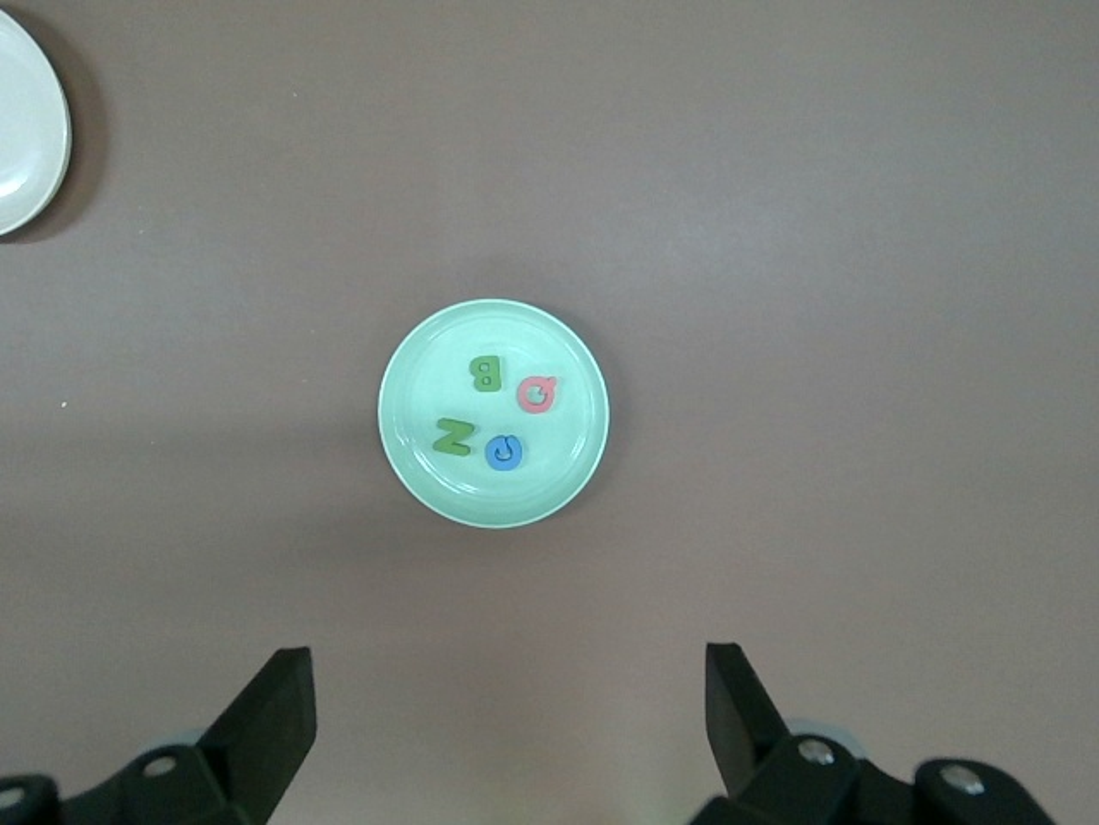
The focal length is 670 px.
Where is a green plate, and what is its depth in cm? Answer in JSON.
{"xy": [493, 408], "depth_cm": 58.9}
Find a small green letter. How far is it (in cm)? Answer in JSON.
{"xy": [486, 365], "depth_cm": 58.4}
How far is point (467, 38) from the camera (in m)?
0.55
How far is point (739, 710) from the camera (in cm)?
11.9
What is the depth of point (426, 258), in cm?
57.8
